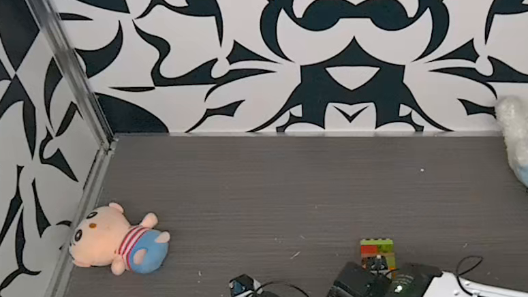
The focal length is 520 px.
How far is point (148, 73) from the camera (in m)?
1.134
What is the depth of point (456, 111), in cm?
122.7
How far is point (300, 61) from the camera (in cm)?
112.8
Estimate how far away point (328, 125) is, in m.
1.252
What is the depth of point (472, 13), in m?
1.040
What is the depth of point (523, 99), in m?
1.181
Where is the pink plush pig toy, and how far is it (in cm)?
(101, 235), 94.9 cm
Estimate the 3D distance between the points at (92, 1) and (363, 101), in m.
0.597
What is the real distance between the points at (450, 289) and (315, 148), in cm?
72.8
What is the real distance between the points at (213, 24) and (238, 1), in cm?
7.6
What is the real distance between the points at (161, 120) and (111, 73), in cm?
16.4
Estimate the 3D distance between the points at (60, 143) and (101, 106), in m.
0.186
